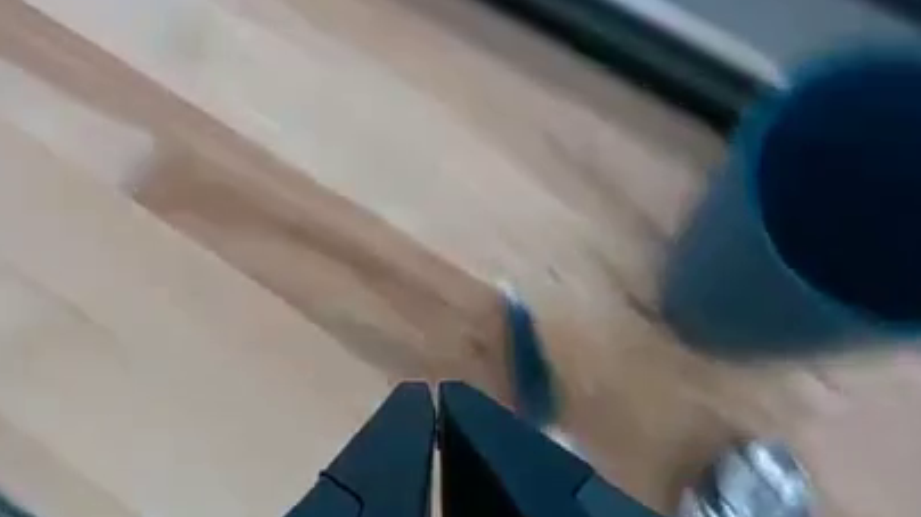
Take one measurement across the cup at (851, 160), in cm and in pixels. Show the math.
Physical size ~ 7.5 cm
Edges: (838, 58), (876, 340)
Size in the image = sqrt((876 - 838)**2 + (340 - 58)**2) = 285 px
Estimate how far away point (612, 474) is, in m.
0.27
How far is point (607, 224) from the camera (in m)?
0.29
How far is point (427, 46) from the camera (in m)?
0.31
